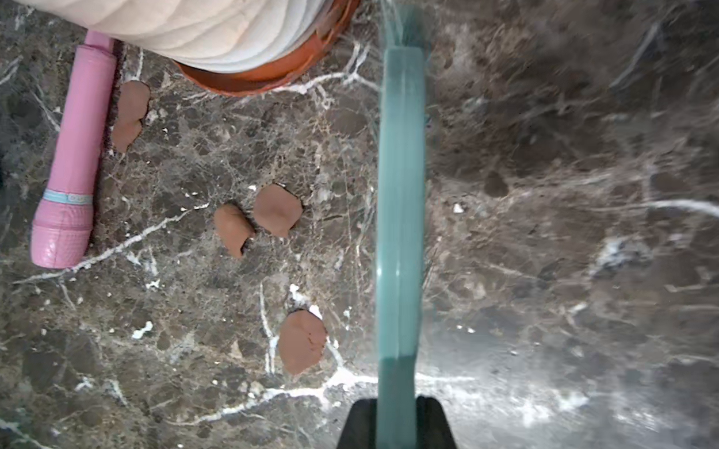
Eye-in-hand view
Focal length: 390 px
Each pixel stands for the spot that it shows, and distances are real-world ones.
pixel (461, 56) / pixel (710, 1) distance - 14.6cm
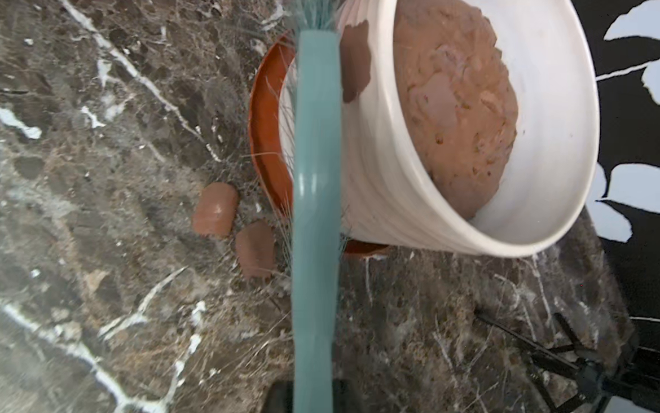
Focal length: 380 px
pixel (383, 192) / pixel (421, 331) distance - 25.2cm
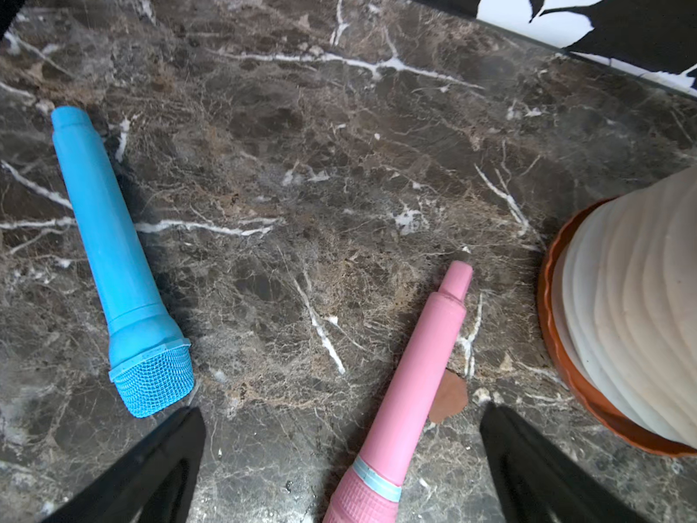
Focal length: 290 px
pixel (303, 87) / pixel (225, 189) distance - 12.6cm
